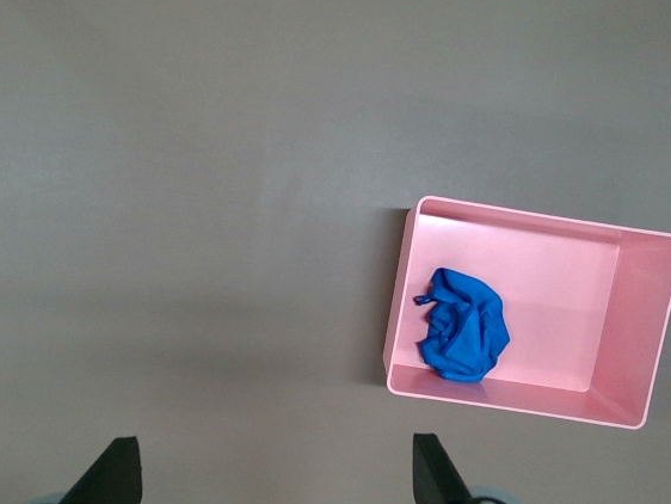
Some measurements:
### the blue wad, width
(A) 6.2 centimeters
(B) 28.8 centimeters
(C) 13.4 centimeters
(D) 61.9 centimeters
C

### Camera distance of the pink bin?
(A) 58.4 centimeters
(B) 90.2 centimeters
A

